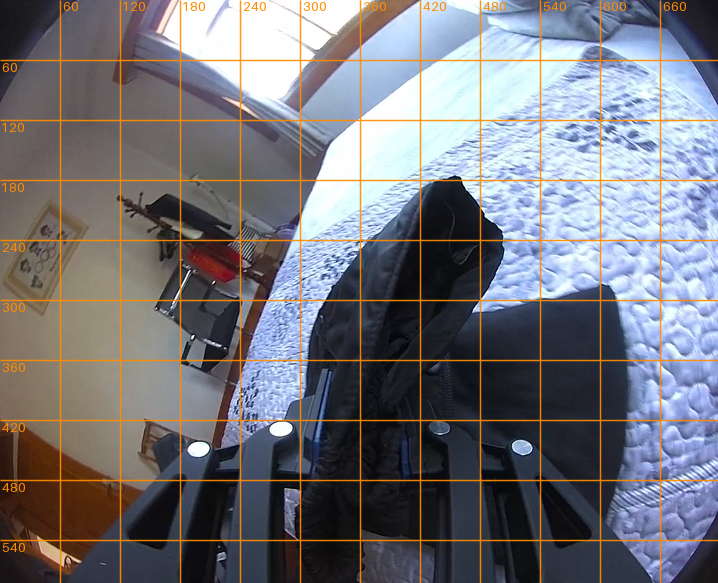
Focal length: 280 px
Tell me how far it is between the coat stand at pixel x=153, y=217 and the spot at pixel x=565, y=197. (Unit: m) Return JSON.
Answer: {"answer_m": 2.53}
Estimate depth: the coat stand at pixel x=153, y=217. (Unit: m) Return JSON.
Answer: {"answer_m": 1.73}
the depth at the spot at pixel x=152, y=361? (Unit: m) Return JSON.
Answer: {"answer_m": 1.79}
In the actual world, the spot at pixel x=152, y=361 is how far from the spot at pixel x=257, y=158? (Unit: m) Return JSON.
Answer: {"answer_m": 2.01}
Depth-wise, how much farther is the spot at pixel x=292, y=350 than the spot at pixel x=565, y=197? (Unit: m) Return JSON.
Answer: {"answer_m": 0.37}
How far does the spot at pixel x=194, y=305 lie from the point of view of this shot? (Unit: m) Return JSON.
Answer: {"answer_m": 1.83}
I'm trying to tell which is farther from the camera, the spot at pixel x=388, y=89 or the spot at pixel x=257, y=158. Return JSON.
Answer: {"answer": "spot at pixel x=257, y=158"}
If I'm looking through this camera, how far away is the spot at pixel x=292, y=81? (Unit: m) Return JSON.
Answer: {"answer_m": 1.57}
